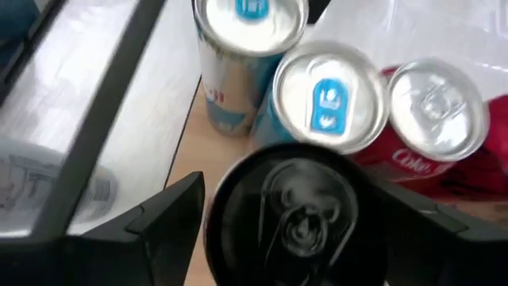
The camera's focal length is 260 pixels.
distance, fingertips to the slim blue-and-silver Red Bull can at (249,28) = 7.1 centimeters.
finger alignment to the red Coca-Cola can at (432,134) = Right 7.8 centimeters, then up 1.6 centimeters.
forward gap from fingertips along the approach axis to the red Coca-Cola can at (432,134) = 2.3 centimeters.
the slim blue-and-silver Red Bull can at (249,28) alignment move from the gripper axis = Left 1.3 centimeters, then up 6.3 centimeters.
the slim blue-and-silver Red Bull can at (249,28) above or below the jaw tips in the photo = Above.
